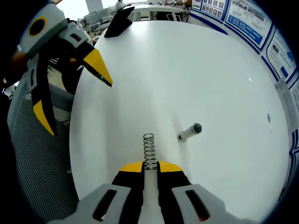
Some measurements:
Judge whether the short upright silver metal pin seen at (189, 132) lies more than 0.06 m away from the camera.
Yep.
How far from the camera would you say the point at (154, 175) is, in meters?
0.128 m.
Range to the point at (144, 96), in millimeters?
175 mm.
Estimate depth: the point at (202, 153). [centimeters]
13.7 cm.
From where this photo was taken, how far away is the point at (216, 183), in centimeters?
11.4 cm.
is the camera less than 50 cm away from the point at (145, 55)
Yep.
